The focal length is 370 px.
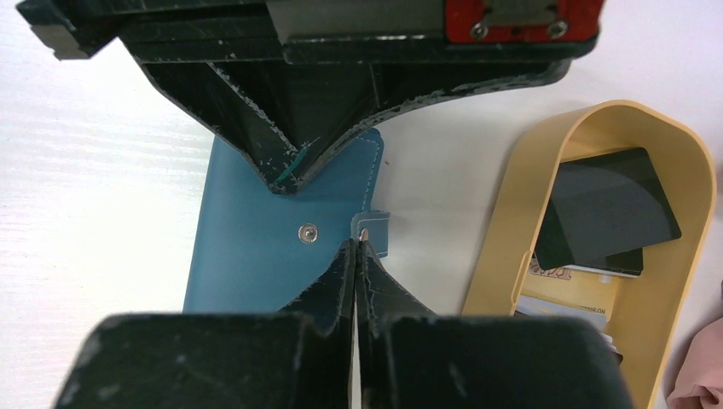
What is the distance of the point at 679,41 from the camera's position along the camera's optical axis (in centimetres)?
22.8

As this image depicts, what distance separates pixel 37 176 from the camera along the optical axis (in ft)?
0.506

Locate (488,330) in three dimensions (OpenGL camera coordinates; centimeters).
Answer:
(1.2, -1.1, -3.3)

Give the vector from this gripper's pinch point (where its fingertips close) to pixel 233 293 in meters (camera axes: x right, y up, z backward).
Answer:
(-0.053, -0.021, -0.011)

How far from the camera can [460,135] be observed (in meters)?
0.198

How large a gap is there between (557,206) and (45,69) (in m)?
0.245

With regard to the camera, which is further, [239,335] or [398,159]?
[398,159]

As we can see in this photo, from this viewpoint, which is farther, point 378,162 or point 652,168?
point 652,168

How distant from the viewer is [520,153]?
19.2cm

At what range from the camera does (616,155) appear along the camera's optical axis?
0.204 metres

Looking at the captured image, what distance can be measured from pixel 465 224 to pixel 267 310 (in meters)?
0.113

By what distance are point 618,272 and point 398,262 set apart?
12.8cm

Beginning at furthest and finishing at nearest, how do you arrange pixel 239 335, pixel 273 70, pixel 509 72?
pixel 273 70 > pixel 509 72 > pixel 239 335

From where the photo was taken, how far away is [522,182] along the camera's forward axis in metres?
0.182

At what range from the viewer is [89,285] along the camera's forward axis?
162 mm

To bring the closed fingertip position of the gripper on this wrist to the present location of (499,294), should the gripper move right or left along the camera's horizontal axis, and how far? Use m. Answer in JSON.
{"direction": "right", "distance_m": 0.068}

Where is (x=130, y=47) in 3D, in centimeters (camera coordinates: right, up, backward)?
(-5.3, 3.7, -8.5)

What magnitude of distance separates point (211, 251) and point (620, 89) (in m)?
0.247

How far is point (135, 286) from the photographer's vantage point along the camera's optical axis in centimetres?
16.6

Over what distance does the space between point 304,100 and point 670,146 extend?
19.8 cm

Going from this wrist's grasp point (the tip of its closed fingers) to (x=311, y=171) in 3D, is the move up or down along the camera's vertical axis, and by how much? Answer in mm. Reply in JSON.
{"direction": "up", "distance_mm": 29}

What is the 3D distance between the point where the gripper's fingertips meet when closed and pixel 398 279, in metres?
0.056

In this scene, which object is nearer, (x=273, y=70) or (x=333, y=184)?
(x=273, y=70)

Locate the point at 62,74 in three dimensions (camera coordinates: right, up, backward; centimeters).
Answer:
(-12.5, 5.5, -15.4)

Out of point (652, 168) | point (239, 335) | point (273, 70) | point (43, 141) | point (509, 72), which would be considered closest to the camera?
point (239, 335)

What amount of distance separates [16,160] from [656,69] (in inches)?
13.41

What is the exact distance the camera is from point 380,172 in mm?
189
